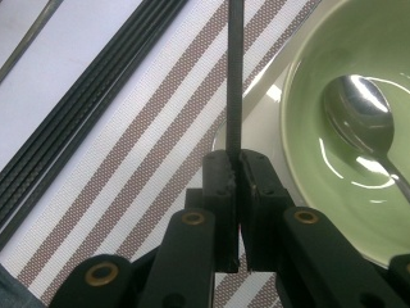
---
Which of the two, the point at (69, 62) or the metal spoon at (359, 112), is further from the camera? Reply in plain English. Measured from the camera, the farther of the point at (69, 62) and the metal spoon at (359, 112) is the point at (69, 62).
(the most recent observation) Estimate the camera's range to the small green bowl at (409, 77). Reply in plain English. The z-distance from the camera to the small green bowl at (409, 77) is 156 millimetres.
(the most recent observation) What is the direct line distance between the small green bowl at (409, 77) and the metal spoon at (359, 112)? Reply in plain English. As the crow flies, the small green bowl at (409, 77) to the metal spoon at (359, 112) is 43 millimetres.
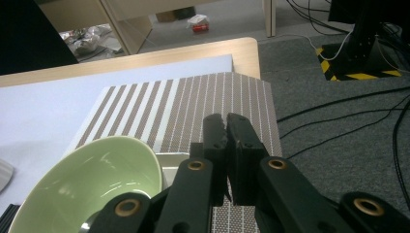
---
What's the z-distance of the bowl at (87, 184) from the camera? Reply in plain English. Looking through the camera, the bowl at (87, 184) is about 208 millimetres away.
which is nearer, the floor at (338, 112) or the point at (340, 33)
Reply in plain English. Measured from the camera, the closer of the floor at (338, 112) and the point at (340, 33) is the floor at (338, 112).
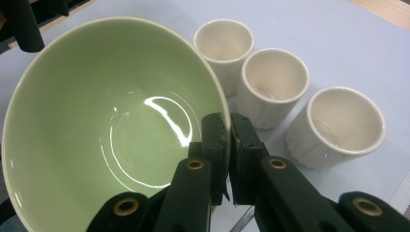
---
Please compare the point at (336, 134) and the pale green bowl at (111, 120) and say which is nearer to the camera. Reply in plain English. Looking at the point at (336, 134) and the pale green bowl at (111, 120), what sits nearer the lens is the pale green bowl at (111, 120).
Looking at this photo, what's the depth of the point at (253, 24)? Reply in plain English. In camera coordinates, the point at (253, 24) has a depth of 318 millimetres.
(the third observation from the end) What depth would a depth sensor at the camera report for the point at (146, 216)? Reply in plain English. The point at (146, 216) appears at a camera distance of 188 millimetres.
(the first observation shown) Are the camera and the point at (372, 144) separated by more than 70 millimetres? Yep
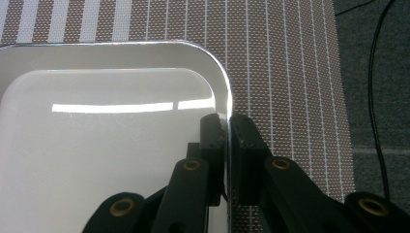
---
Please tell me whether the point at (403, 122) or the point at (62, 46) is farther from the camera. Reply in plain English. Checking the point at (403, 122) against the point at (62, 46), the farther from the camera turns out to be the point at (403, 122).
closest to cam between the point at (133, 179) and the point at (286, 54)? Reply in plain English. Of the point at (133, 179) and the point at (286, 54), the one in front from the camera's view is the point at (133, 179).
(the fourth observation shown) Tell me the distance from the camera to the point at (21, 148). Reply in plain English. Looking through the camera, the point at (21, 148) is about 110 millimetres away.
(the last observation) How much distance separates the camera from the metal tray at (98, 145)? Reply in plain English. The metal tray at (98, 145) sits 107 millimetres from the camera.
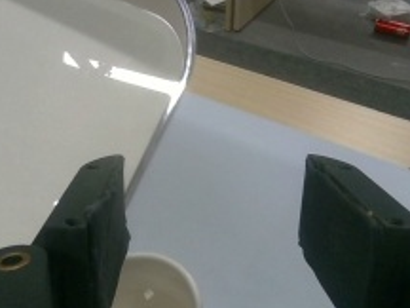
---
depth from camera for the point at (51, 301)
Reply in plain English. The point at (51, 301) has a depth from the camera of 58 millimetres.
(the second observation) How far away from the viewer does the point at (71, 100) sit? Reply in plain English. The camera is separated from the point at (71, 100) by 386 millimetres.
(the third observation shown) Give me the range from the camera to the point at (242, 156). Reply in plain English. The depth at the point at (242, 156) is 76 millimetres.
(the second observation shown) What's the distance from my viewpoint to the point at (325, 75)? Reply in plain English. Along the camera's viewing axis, the point at (325, 75) is 1213 millimetres out.
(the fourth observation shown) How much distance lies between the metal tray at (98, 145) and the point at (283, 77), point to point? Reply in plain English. The Euclidean distance from the metal tray at (98, 145) to the point at (283, 77) measures 112 millimetres.
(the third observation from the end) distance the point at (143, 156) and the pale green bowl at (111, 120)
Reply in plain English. The direct distance between the point at (143, 156) and the pale green bowl at (111, 120) works out to 39 millimetres.
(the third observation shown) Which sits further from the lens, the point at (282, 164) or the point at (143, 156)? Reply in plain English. Of the point at (143, 156) and the point at (282, 164), the one farther from the camera is the point at (143, 156).
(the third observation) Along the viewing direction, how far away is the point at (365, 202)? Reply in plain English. The estimated depth of the point at (365, 202) from the camera is 55 millimetres.
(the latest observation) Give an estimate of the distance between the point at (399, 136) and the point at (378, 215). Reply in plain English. From the point at (399, 136) to the point at (378, 215) it is 372 millimetres.
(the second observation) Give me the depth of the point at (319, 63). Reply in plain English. The photo places the point at (319, 63) at a depth of 1292 millimetres.
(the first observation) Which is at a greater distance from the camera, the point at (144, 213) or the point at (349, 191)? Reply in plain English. As for the point at (144, 213) and the point at (349, 191), the farther away is the point at (144, 213).
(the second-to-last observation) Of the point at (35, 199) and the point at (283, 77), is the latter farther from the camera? Yep
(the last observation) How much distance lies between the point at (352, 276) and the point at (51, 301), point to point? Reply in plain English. The vector from the point at (352, 276) to the point at (51, 301) has a length of 54 millimetres.
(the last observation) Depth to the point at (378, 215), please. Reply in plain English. Seen from the camera, the point at (378, 215) lies at a depth of 75 millimetres.
